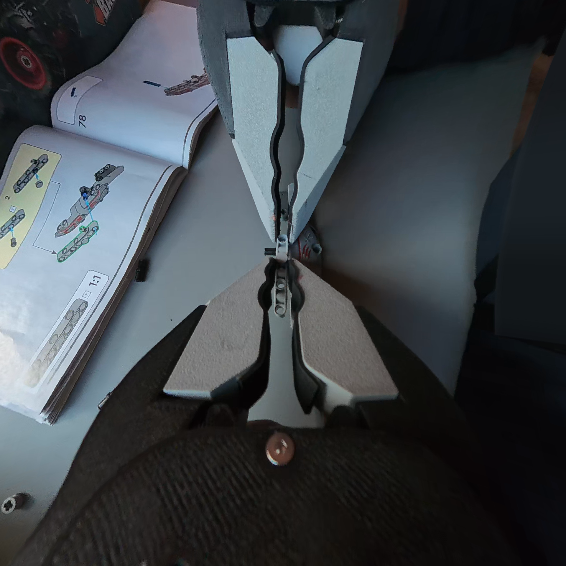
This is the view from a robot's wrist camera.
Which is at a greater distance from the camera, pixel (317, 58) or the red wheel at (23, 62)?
red wheel at (23, 62)
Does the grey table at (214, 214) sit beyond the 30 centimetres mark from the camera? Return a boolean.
False
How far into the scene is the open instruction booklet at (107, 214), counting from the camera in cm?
17.4
